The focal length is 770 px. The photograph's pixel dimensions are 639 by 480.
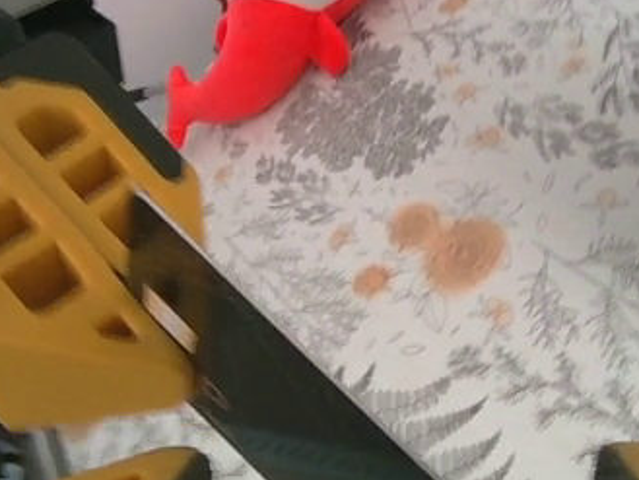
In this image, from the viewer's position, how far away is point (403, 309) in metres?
0.40

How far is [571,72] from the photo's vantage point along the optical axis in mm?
421

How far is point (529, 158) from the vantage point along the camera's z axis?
0.41 metres

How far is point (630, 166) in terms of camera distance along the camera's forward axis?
364 mm

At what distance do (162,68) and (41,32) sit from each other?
1.895 ft

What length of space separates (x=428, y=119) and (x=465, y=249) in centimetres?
10.9

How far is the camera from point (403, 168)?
18.12 inches

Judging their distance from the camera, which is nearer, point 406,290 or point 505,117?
point 406,290

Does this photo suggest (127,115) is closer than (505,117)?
Yes

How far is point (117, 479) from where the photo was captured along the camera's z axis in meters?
0.09

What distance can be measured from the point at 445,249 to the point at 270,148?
192 millimetres

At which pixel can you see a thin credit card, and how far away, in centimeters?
[340, 459], 12.4 centimeters

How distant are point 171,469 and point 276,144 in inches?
18.66

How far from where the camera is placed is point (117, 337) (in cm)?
13.8

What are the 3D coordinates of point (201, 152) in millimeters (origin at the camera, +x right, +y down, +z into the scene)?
(-91, -68, 605)

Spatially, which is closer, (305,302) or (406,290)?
(406,290)

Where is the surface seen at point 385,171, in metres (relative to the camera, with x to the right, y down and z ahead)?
(0.041, -0.042, 0.467)

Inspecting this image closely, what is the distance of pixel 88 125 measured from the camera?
0.15 metres
